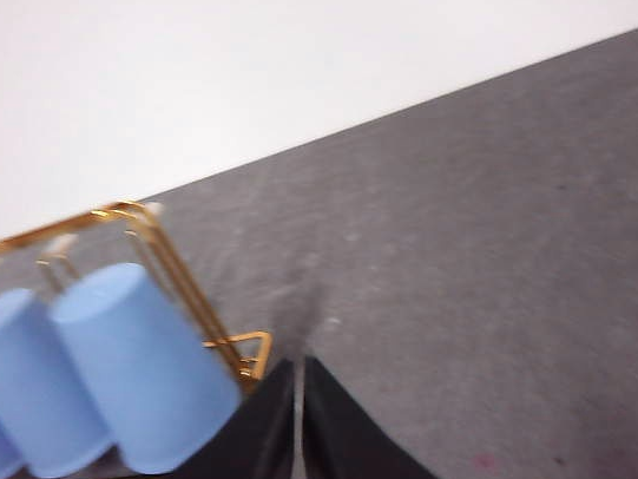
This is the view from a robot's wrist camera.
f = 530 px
Camera frame vertical offset sign from the gripper's centerline for the cup at (164,394) ... down
depth of the cup at (164,394) ... 31 cm
